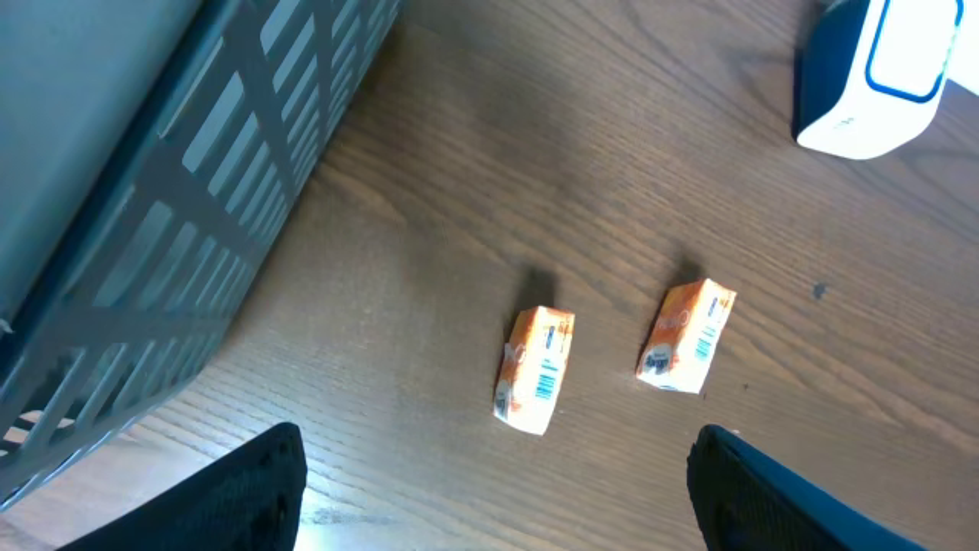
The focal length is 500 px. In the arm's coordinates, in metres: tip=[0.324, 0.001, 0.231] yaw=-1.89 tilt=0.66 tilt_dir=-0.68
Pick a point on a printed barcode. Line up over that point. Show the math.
Printed barcode: at (545, 383)
Where the gripper would land: (393, 383)
Gap right in the image ≈ 0.086 m
Gap up in the image ≈ 0.002 m
Image right, in the arm's axes = (cos(yaw), sin(yaw)) = (cos(-1.89), sin(-1.89)) = (-0.314, -0.949)
Image up, in the arm's axes = (-sin(yaw), cos(yaw)) = (0.949, -0.314)
Move = gap right × image right + gap up × image up = 0.086 × (-0.314, -0.949) + 0.002 × (0.949, -0.314) = (-0.025, -0.082) m
New position = tip + move = (0.324, 0.001) + (-0.025, -0.082) = (0.299, -0.081) m
Distance to move = √((-0.025)² + (-0.082)²) = 0.086 m
Lined up before the move (within 0.02 m)? 0.086 ≥ 0.02, so no
